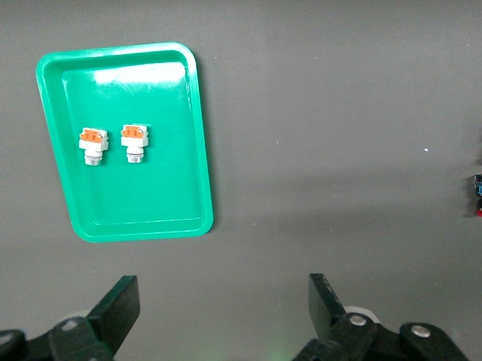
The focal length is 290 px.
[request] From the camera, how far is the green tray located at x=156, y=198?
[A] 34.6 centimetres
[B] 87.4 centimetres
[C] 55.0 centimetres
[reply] C
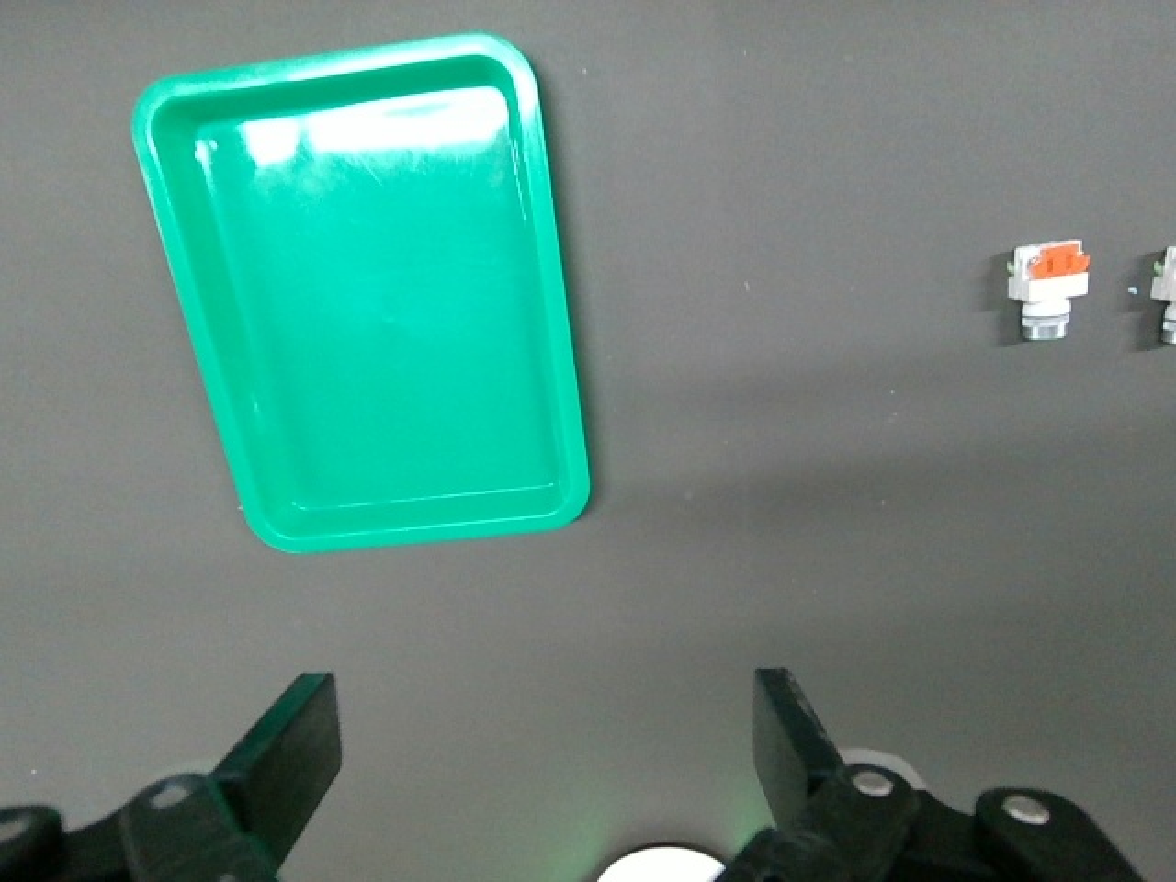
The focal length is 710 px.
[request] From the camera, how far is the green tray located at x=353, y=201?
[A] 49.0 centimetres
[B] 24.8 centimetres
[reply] A
